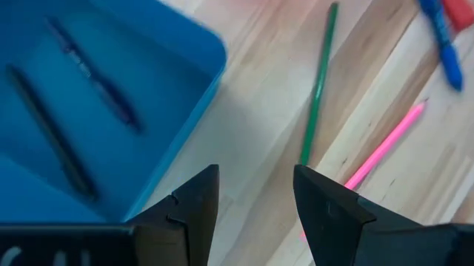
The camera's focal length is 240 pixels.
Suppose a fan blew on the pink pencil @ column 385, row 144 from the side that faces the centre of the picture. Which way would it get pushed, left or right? right
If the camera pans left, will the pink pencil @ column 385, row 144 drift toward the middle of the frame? no
